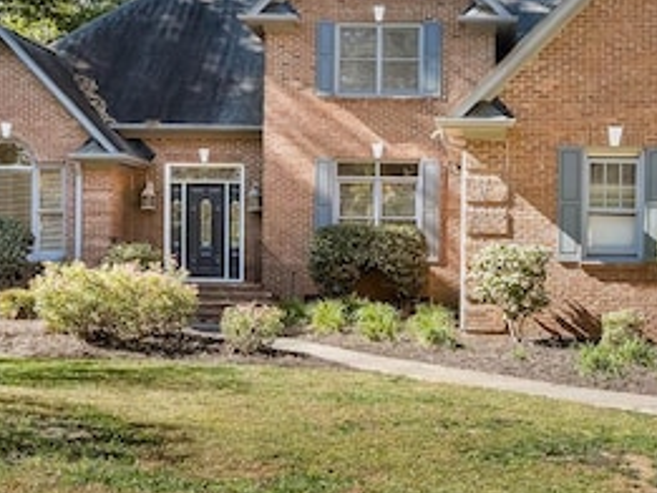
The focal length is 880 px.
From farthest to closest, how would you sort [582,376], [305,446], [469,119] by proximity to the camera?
[469,119] > [582,376] > [305,446]

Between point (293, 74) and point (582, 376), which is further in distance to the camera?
point (293, 74)

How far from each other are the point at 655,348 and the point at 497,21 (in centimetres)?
712

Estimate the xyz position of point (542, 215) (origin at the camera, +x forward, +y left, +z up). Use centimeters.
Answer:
(1309, -327, 48)

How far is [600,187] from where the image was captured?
13089 mm

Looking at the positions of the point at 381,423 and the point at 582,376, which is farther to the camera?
the point at 582,376

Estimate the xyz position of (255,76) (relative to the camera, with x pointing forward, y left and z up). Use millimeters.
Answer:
(19055, 1527, 3668)

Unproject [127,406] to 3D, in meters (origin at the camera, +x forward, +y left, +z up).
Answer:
(8.26, 1.79, -1.44)

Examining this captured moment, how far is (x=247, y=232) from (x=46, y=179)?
3974mm

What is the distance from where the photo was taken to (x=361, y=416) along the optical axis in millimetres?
8012

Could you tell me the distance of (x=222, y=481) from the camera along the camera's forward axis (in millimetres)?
6041

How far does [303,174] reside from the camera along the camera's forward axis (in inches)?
668

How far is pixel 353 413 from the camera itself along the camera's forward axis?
8.11 m

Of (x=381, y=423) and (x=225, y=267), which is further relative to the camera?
(x=225, y=267)

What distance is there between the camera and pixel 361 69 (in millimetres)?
16819

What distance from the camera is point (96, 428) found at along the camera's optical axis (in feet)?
24.1

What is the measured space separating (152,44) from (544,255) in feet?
36.9

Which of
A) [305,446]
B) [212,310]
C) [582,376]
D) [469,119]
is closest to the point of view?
[305,446]

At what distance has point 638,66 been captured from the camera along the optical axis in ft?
41.7

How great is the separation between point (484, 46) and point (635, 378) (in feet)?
26.8

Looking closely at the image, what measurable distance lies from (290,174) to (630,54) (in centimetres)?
693

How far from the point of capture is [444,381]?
10.2 m

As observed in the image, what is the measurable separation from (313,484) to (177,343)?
6397mm
